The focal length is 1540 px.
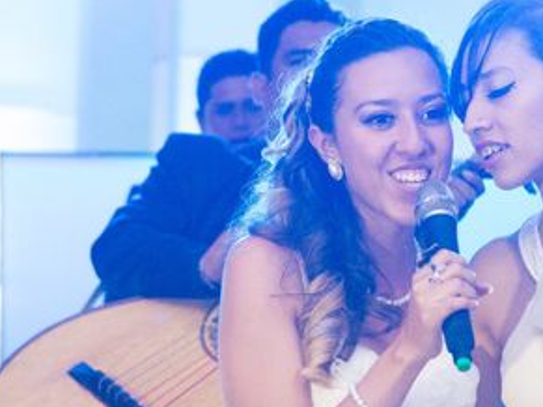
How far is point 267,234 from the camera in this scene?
2.18 m

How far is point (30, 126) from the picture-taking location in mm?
6136

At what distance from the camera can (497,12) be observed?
2.22m

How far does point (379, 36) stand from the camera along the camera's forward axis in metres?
2.25

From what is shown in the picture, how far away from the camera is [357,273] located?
7.12ft

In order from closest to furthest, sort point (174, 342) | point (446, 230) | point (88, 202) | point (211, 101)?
point (446, 230) < point (174, 342) < point (211, 101) < point (88, 202)

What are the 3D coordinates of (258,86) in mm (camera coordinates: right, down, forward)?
(-30, -266, 3504)

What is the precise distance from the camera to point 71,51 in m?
6.15

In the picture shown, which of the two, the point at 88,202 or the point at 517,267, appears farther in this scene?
the point at 88,202

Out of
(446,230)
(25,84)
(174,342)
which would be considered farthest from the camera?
(25,84)

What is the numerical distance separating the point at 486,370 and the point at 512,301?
11 centimetres

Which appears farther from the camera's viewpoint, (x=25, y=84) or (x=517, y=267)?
(x=25, y=84)

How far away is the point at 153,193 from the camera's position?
3.47 meters

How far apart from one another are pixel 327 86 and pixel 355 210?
0.19m

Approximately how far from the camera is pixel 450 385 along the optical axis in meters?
2.16

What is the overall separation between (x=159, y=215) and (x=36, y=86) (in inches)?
112

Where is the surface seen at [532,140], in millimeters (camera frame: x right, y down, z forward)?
(364, -87, 2150)

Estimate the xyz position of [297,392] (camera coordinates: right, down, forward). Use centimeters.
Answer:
(3, 25, 200)

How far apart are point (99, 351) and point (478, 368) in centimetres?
101

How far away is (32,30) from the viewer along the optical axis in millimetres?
6120

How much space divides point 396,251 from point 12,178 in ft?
8.94

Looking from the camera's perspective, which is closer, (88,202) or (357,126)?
(357,126)

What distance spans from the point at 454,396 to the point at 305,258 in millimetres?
285
